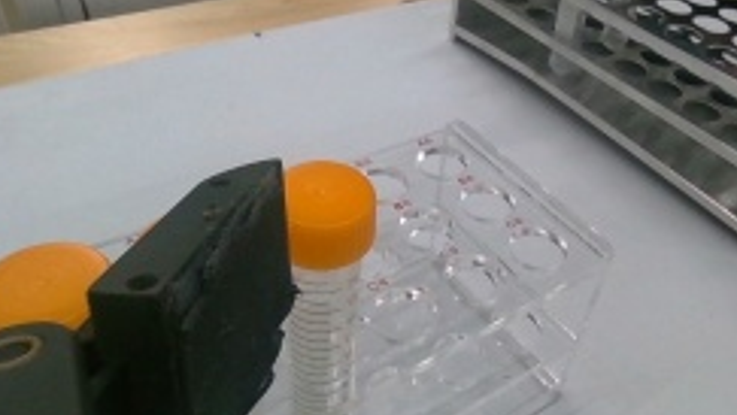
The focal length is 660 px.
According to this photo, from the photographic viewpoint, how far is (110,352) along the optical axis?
0.068 metres

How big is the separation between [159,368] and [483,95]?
341mm

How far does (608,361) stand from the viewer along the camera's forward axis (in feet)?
0.803

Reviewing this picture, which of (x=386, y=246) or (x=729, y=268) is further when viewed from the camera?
(x=729, y=268)

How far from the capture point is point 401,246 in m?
0.191

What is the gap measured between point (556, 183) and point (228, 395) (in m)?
0.275

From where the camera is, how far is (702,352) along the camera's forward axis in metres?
0.248

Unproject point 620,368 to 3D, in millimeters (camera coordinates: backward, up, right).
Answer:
(-243, -62, 97)

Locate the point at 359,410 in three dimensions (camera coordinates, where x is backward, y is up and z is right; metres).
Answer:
(-0.174, -0.053, -0.002)

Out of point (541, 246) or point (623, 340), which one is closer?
point (541, 246)

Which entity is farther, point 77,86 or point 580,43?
point 77,86

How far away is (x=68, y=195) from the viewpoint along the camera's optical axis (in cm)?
31.1

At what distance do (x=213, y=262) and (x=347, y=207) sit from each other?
0.055 metres

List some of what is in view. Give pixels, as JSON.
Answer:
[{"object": "clear plastic rack", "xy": [468, 283]}]

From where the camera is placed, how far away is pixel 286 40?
426mm

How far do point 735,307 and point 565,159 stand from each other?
0.377 ft

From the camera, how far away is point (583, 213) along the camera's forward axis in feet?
1.016

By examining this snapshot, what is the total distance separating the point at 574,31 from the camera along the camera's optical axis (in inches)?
13.63
